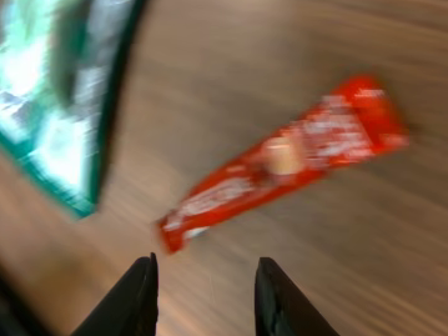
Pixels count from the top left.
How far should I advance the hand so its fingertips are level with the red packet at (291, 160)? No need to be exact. Estimated 10 cm.
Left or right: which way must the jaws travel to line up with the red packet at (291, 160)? Looks like right.
